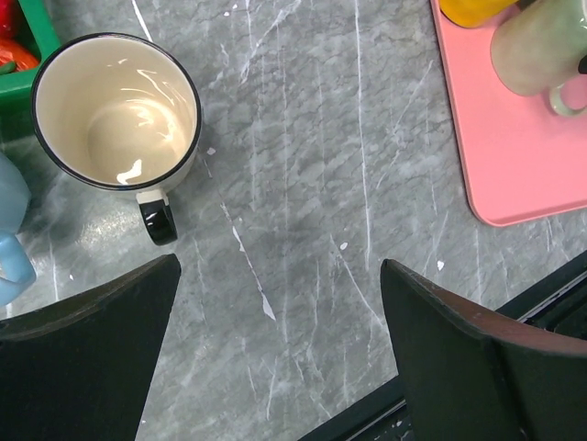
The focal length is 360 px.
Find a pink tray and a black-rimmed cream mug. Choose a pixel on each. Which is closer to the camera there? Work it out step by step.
Pink tray: pixel (523, 152), depth: about 39.3 cm
Black-rimmed cream mug: pixel (116, 109), depth: about 27.3 cm
Comparison: 27.3 < 39.3
Closer to the camera: black-rimmed cream mug
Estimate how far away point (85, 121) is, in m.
0.254
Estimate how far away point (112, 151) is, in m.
0.275
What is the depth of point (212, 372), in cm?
28.9
